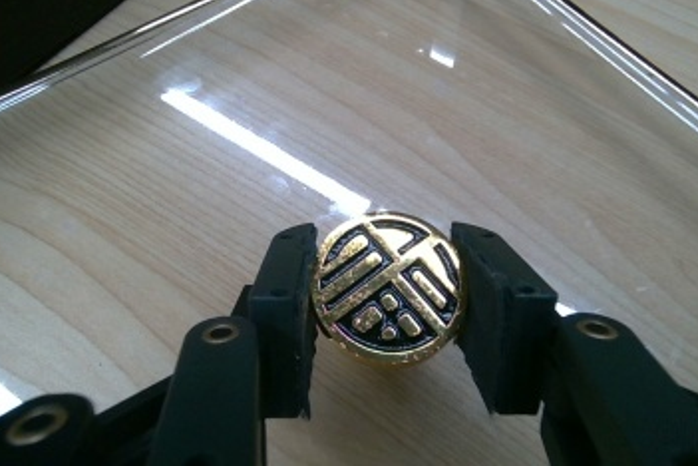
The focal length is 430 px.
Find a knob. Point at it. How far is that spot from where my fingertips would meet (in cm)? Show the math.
Where the fingertips would meet: at (381, 252), depth ~ 11.2 cm
Knob: at (388, 287), depth ~ 8.9 cm
Ahead = object depth - fingertip depth = 8.9 - 11.2 = -2.3 cm
Right of the fingertips ~ 0.0 cm
Down from the fingertips ~ 0.6 cm
Total distance = sqrt(ahead**2 + right**2 + down**2) = sqrt((-2.3)**2 + 0.0**2 + 0.6**2) = 2.4 cm
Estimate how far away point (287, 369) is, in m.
0.073
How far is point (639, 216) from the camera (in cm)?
14.8
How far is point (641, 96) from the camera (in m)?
0.169
